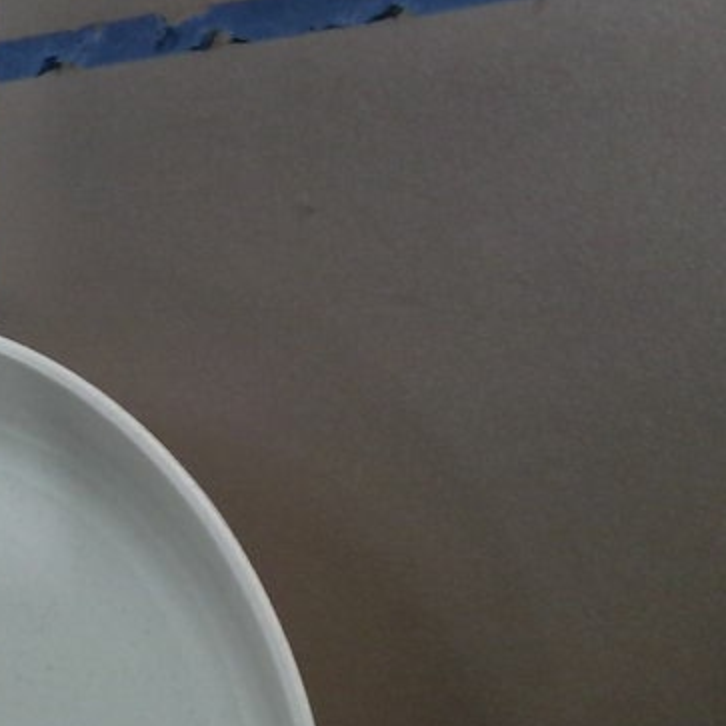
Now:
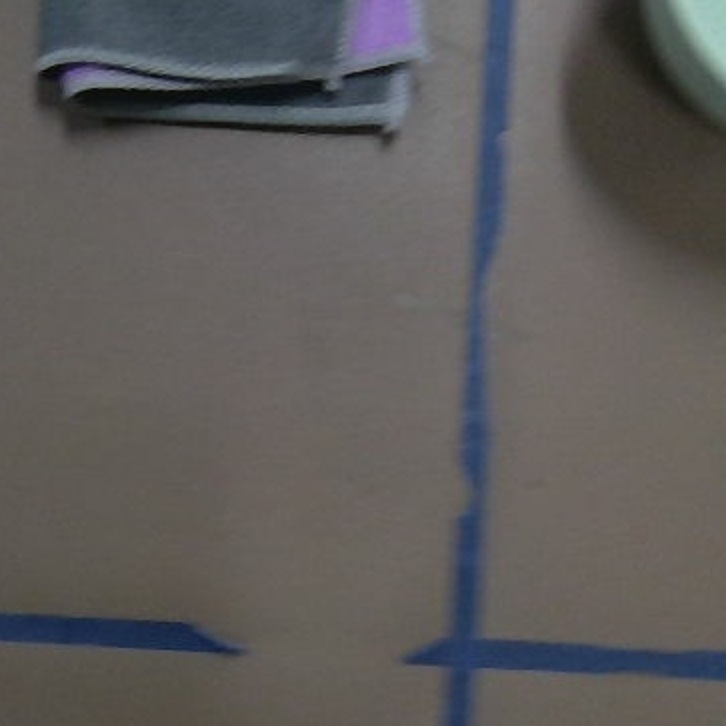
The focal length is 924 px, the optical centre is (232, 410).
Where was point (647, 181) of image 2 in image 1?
out of view
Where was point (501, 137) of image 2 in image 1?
out of view
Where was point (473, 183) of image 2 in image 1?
out of view
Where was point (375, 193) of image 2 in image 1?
out of view
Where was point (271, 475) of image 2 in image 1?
out of view
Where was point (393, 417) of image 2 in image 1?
out of view
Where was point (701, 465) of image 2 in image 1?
out of view
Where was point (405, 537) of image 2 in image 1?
out of view
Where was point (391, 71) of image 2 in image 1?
out of view
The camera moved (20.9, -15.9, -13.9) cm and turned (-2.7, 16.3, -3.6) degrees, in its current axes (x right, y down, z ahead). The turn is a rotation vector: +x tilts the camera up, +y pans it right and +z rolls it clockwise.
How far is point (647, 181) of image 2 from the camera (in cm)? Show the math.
Same point in image 1: out of view, so can't triangulate
Estimated depth ≈ 32.1 cm
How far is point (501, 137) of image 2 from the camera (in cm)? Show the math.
Same point in image 1: out of view, so can't triangulate
Estimated depth ≈ 32.3 cm
